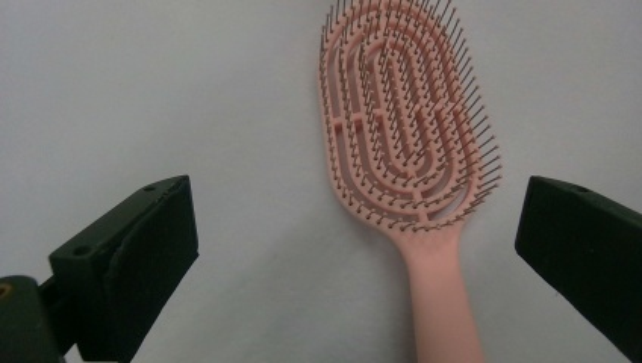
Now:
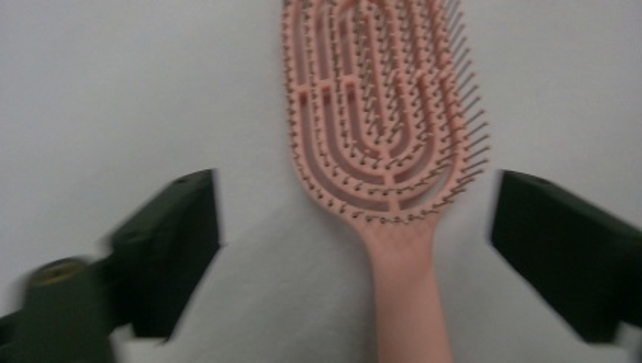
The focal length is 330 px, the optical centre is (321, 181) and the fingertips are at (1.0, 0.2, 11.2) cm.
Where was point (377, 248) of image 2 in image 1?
[411, 253]
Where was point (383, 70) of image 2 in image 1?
[407, 104]
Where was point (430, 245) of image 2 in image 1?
[457, 250]
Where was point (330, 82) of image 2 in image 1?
[362, 115]
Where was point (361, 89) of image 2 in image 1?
[388, 121]
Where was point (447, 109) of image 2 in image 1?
[462, 136]
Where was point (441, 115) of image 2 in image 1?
[457, 141]
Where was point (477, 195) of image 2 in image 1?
[494, 206]
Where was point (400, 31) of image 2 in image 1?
[419, 72]
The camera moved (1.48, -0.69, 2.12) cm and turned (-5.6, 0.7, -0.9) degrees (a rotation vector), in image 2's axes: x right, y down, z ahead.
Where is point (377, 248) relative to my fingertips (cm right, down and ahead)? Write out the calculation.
Match in image 1: (411, 253)
Lens distortion: small
With the camera's turn undone = (411, 253) rotated by (5.6, -0.7, 0.9) degrees = (404, 221)
Shift in x = 404 - 377 = 27 px
Pixels from centre = 404 - 321 = 83 px
Depth = (focal length * move right - pixels from centre * move ahead) / shift = (330 * 1.48 - 83 * 2.12) / 27 = (488.4 - 175.96) / 27 = 312.44 / 27 = 11.6 cm
Right of the camera = (x - centre x) * depth / focal length = (377 - 321) * 11.6 / 330 = 2.0 cm
Down from the camera = (y - centre y) * depth / focal length = (248 - 181) * 11.6 / 330 = 2.4 cm
Offset = (right, down, depth) - fingertips = (2.0, 2.4, 11.6) - (1.0, 0.2, 11.2) = (1.0, 2.2, 0.4) cm
Between the fingers? no
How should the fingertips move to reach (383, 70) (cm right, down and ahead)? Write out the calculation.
Match in image 1: (407, 104)
Lens distortion: small
With the camera's turn undone = (407, 104) rotated by (5.6, -0.7, 0.9) degrees = (407, 71)
Shift in x = 407 - 383 = 24 px
Pixels from centre = 407 - 321 = 86 px
Depth = (focal length * move right - pixels from centre * move ahead) / shift = (330 * 1.48 - 86 * 2.12) / 24 = (488.4 - 182.32) / 24 = 306.08 / 24 = 12.8 cm
Right of the camera = (x - centre x) * depth / focal length = (383 - 321) * 12.8 / 330 = 2.4 cm
Down from the camera = (y - centre y) * depth / focal length = (70 - 181) * 12.8 / 330 = -4.3 cm
Offset = (right, down, depth) - fingertips = (2.4, -4.3, 12.8) - (1.0, 0.2, 11.2) = (1.4, -4.5, 1.6) cm
Between the fingers? no
